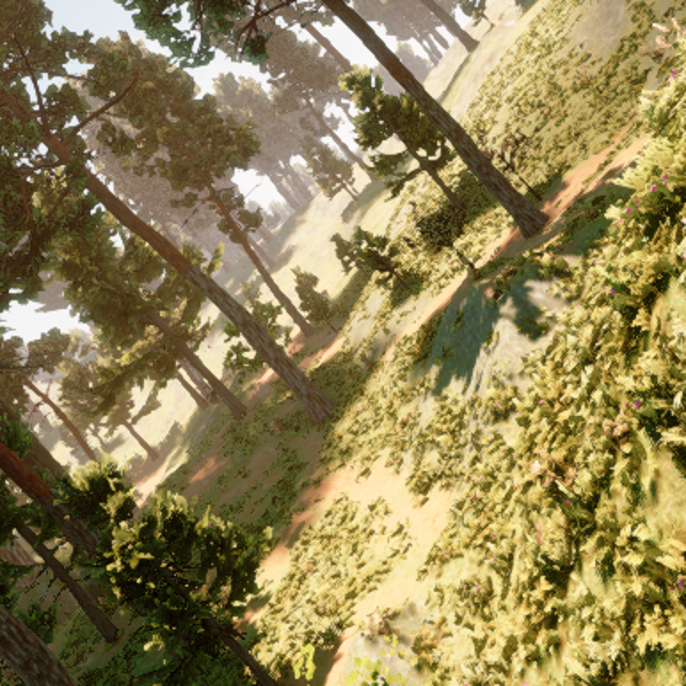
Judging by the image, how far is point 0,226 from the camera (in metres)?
18.8

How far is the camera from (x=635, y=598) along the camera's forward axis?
6439 millimetres

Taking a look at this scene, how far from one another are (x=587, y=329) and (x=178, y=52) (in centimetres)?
1530

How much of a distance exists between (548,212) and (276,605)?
47.7ft

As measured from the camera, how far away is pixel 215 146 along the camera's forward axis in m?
35.2

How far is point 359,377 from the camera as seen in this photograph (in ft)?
81.6

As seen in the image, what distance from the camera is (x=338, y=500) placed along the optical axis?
17918mm

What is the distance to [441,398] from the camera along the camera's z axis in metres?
16.0

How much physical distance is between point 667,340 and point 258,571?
48.5ft

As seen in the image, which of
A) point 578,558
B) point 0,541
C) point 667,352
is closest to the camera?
point 667,352

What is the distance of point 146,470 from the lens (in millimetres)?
57404

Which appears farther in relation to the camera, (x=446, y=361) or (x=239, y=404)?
(x=239, y=404)

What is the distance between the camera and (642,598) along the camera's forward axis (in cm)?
612

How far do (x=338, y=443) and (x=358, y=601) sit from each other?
8.46 metres

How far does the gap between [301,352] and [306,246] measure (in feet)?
126

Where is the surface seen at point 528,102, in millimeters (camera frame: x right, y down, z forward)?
(8928, -11796, 27614)

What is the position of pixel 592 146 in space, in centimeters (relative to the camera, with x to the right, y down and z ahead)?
(891, -717, 2089)

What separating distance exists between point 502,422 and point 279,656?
23.5 feet

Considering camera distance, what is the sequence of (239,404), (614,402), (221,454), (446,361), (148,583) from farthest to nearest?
(239,404) → (221,454) → (446,361) → (148,583) → (614,402)

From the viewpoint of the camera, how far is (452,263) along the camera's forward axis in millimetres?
24431

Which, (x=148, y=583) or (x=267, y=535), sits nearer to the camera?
(x=148, y=583)

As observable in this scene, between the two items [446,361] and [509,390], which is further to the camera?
[446,361]

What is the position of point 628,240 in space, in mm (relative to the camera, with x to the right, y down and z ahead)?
(3499, -1308, 7361)
